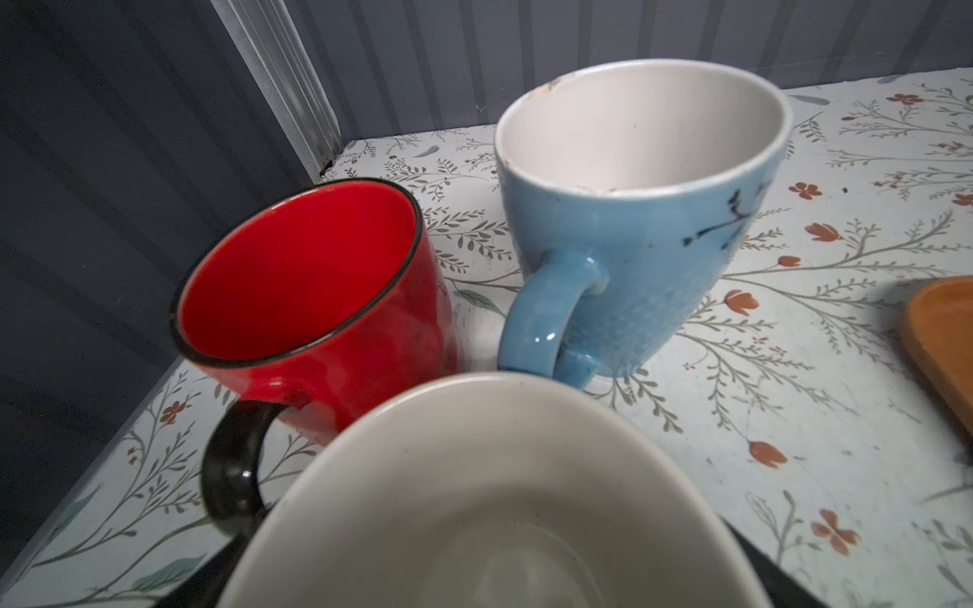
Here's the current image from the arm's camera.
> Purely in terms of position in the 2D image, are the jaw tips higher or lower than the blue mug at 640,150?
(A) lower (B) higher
(A)
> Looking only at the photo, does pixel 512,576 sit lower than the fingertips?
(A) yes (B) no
(A)
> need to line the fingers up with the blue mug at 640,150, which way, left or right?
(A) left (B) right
(B)
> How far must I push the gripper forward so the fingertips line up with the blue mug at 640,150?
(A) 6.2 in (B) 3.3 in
(B)
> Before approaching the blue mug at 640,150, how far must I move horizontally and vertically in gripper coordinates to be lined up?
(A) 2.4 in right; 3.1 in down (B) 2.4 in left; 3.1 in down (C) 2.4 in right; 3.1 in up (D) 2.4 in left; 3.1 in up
(C)
